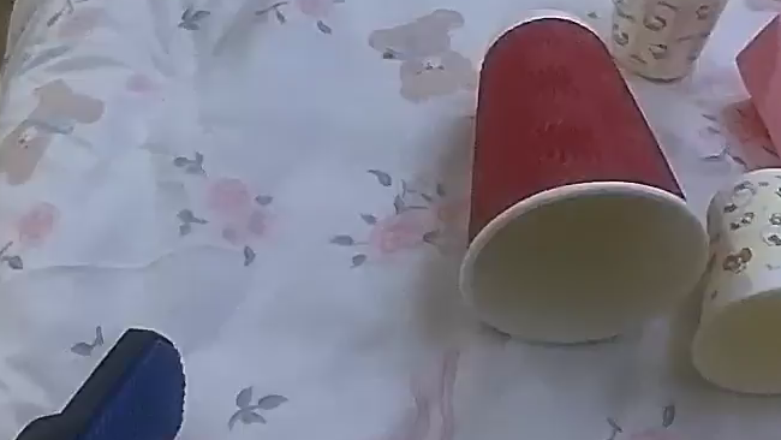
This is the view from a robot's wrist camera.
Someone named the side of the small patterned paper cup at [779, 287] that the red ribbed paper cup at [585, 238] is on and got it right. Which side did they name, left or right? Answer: left
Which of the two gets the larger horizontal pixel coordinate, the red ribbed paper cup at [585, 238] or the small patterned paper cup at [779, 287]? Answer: the small patterned paper cup
